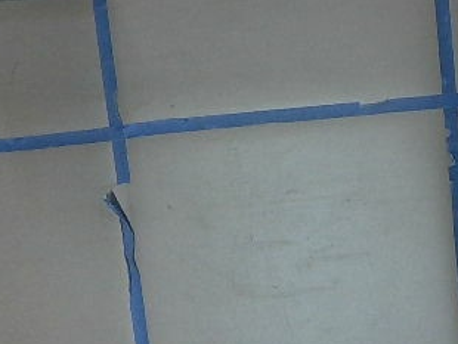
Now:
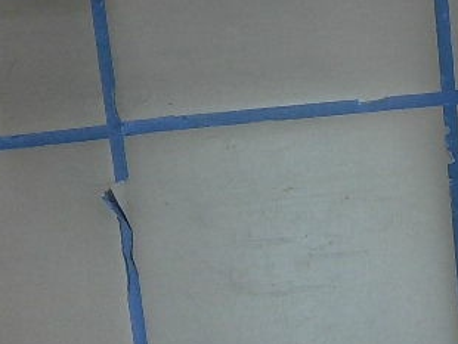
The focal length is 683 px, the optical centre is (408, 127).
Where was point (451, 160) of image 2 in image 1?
[452, 162]
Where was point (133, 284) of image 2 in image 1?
[135, 286]
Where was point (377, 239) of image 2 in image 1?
[378, 242]
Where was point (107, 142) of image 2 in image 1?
[109, 144]
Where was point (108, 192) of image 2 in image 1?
[110, 194]
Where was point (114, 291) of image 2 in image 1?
[116, 293]
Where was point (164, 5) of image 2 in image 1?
[166, 8]
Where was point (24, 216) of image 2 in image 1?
[26, 218]
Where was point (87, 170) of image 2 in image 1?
[89, 172]
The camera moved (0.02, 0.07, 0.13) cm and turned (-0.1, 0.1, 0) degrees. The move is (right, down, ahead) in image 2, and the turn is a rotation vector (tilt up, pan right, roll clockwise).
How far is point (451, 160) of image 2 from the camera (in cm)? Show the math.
Same point in image 1: (452, 162)
Lens distortion: small
With the camera's turn undone = (452, 162) rotated by (0.1, -0.1, 0) degrees = (451, 161)
Parallax in y = 161 - 160 = 1 px, too small to triangulate
Depth ~ 48.9 cm
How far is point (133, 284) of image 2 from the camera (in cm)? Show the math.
Same point in image 1: (135, 286)
Lens distortion: small
With the camera's turn undone = (135, 286) rotated by (0.1, -0.1, 0) degrees = (134, 285)
Parallax in x = 134 - 133 = 1 px, too small to triangulate
Depth ~ 50.5 cm
